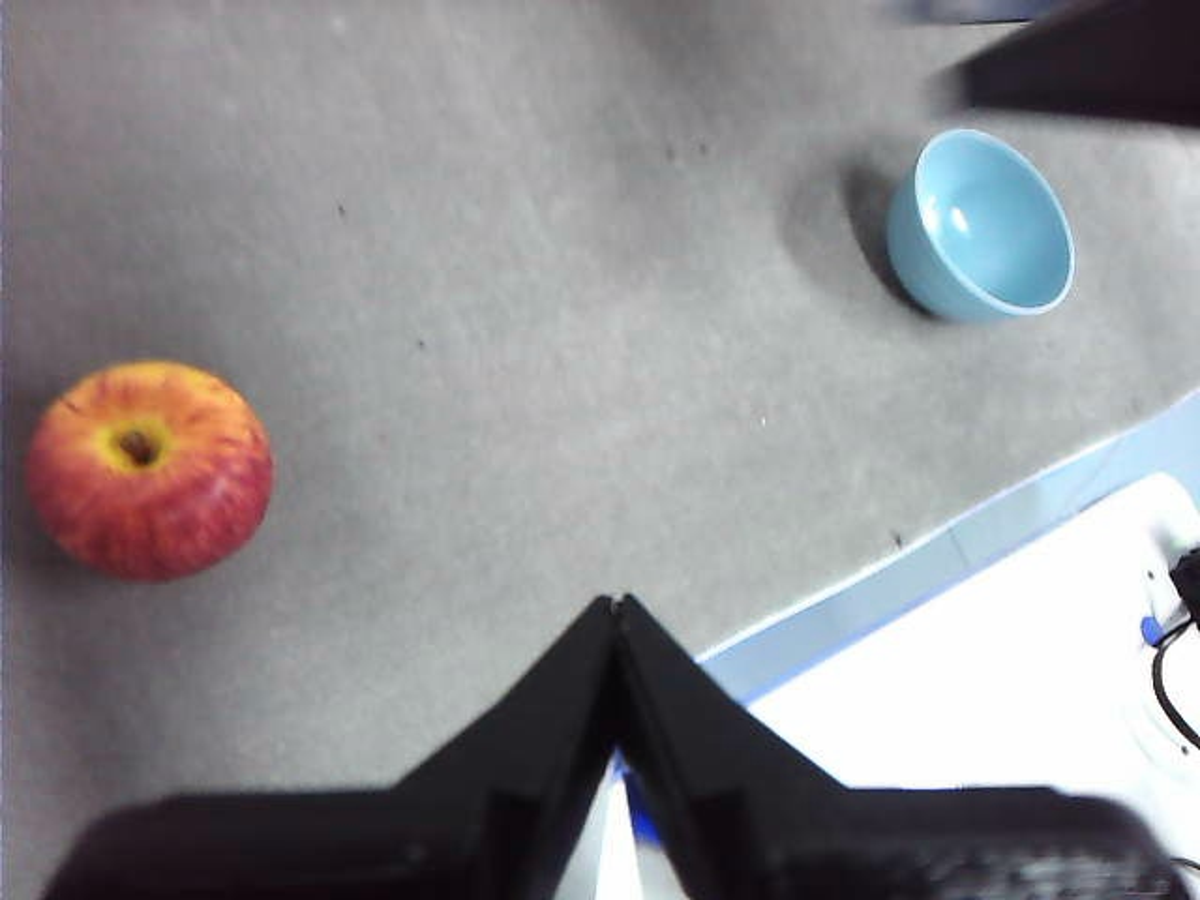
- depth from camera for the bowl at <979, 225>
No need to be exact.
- 56 centimeters
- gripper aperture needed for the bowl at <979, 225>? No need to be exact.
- 12 centimeters
